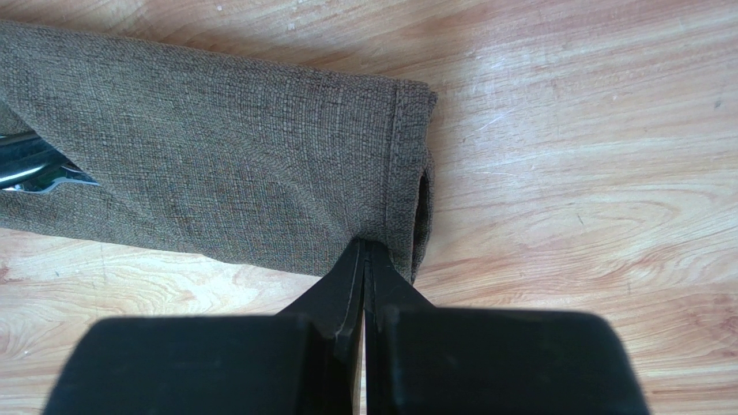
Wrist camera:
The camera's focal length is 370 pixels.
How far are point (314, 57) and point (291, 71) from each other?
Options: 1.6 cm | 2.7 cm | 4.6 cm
1.6 cm
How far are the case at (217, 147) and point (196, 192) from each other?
2.3 cm.
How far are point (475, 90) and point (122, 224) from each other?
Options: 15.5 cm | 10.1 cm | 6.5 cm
15.5 cm
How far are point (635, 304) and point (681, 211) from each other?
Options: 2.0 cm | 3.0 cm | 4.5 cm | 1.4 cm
4.5 cm
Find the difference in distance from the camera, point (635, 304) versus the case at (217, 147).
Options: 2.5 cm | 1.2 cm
2.5 cm
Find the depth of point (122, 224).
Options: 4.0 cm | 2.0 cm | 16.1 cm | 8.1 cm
16.1 cm
